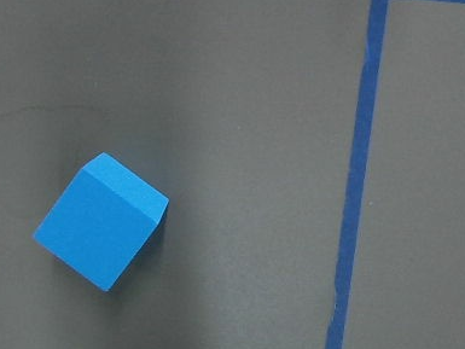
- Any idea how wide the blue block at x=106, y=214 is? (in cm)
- 5.0cm
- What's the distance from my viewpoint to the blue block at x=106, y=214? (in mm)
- The depth is 293mm.
